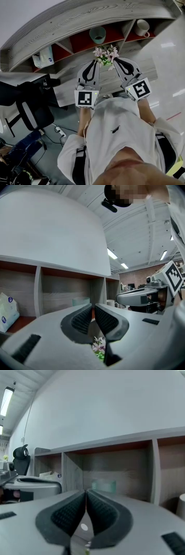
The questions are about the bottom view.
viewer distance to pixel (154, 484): 0.17 meters
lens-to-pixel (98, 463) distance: 0.37 meters
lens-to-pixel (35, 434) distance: 0.75 meters
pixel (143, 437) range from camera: 0.17 meters
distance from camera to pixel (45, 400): 0.72 meters
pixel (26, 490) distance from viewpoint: 0.09 meters
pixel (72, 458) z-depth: 0.34 meters
